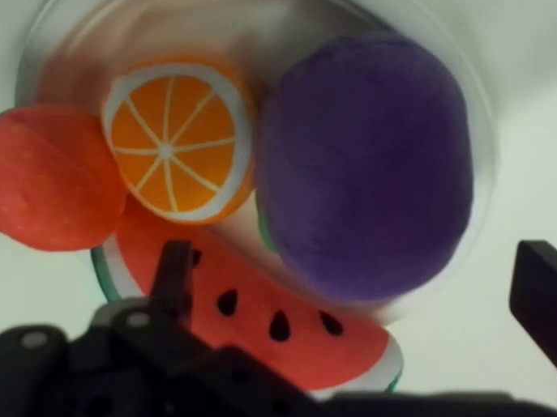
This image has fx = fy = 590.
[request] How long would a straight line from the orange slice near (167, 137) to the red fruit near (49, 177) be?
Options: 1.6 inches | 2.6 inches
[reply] 1.6 inches
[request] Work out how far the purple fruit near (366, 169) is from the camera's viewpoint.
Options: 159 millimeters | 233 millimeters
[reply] 159 millimeters
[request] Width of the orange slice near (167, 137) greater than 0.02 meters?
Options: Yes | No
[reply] Yes
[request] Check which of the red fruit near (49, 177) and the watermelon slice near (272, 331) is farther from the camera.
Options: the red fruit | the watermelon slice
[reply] the watermelon slice
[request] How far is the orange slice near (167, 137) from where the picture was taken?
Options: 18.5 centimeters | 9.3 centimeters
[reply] 18.5 centimeters
